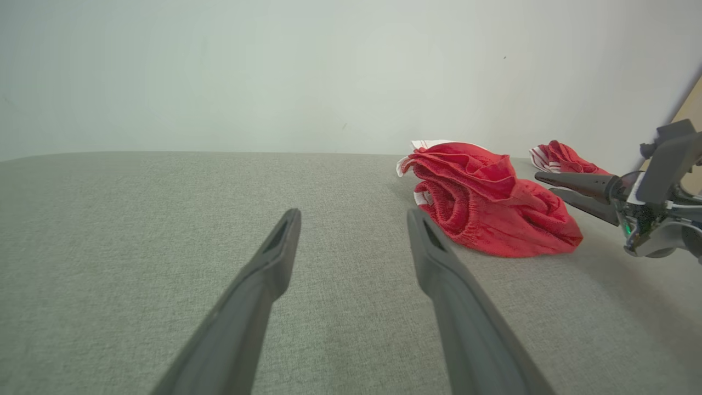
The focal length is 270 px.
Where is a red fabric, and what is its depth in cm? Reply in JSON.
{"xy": [496, 212], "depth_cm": 23.6}
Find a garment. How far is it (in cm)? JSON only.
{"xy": [554, 157], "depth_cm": 48.6}
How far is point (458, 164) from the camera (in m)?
0.27
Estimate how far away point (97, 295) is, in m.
0.17
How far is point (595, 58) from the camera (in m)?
0.66
